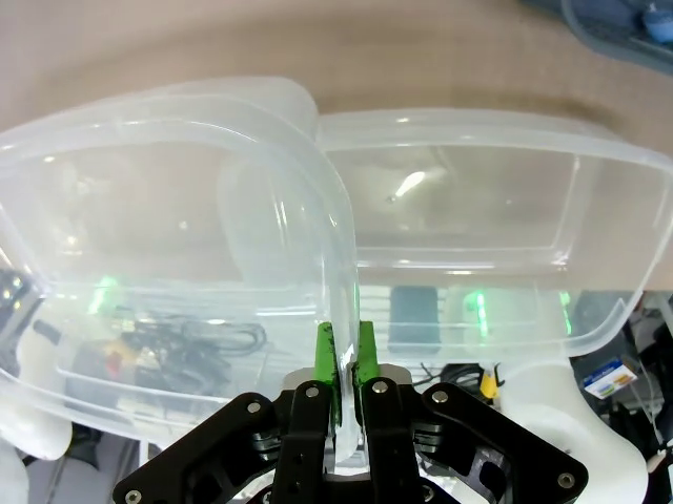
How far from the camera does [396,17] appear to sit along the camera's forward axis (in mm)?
231

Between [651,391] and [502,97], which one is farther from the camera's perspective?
[651,391]

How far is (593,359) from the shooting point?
1310 mm

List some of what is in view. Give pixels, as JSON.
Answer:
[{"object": "thin wall", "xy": [342, 261]}]

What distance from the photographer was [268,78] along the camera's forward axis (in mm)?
273

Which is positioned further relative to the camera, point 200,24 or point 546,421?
point 546,421

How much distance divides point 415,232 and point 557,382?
0.28 m

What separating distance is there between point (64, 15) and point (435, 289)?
463 millimetres

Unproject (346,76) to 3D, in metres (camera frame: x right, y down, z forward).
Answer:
(0.007, -0.139, 0.267)

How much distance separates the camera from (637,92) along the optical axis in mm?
227

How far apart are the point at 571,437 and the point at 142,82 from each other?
58.1cm

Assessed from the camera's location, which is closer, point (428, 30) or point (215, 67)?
point (428, 30)

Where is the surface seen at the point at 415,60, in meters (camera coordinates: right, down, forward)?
(0.058, -0.148, 0.252)

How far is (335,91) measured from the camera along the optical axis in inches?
10.87

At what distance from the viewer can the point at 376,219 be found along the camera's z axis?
0.35 m

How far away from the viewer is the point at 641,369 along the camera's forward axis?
1.49m

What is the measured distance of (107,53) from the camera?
0.847 ft

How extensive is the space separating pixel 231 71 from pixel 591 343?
1.306 feet
